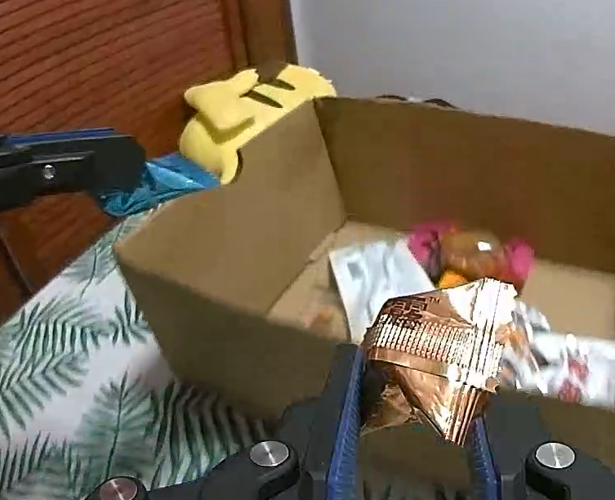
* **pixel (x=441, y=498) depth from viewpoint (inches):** 10.0
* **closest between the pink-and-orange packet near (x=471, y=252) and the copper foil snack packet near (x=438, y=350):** copper foil snack packet
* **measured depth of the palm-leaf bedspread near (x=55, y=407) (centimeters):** 35.3
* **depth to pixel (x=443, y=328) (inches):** 3.9
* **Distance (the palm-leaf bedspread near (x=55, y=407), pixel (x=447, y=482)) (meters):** 0.297
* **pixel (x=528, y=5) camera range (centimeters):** 158.0
